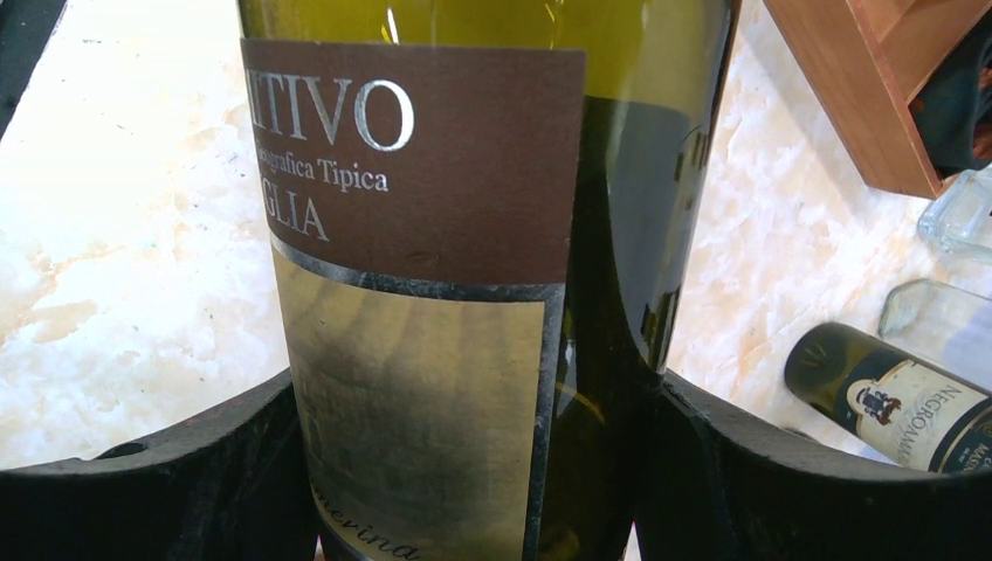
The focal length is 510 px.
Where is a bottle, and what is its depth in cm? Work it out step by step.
Location: (900, 402)
Edges: (872, 446), (916, 358)
Apparent size = sqrt((916 - 872)^2 + (446 - 358)^2) = 98 px
Real size ≈ 7.0 cm
Distance from the camera = focal length * real size / apparent size = 510 * 7.0 / 98 = 36.4 cm
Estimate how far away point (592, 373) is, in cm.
7.1
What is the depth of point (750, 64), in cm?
30.1
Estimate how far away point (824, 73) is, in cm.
30.4
